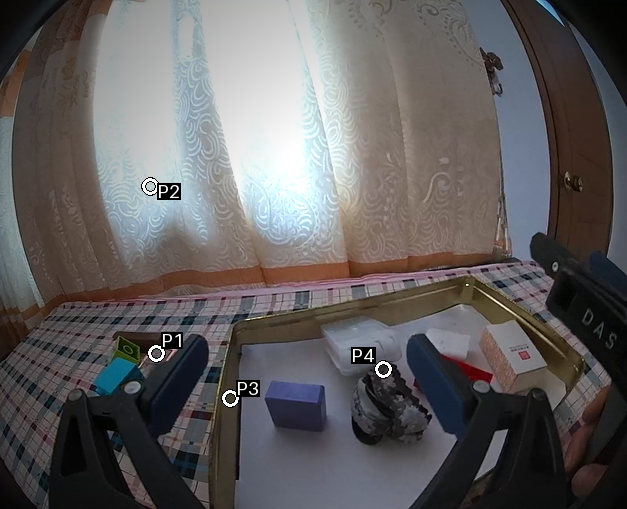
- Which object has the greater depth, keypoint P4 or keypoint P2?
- keypoint P2
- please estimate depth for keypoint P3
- 16.2 centimetres
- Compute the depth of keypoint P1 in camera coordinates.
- 22.9 centimetres
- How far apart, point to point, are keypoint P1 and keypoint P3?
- 13.4 centimetres
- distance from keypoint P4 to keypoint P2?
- 45.0 centimetres
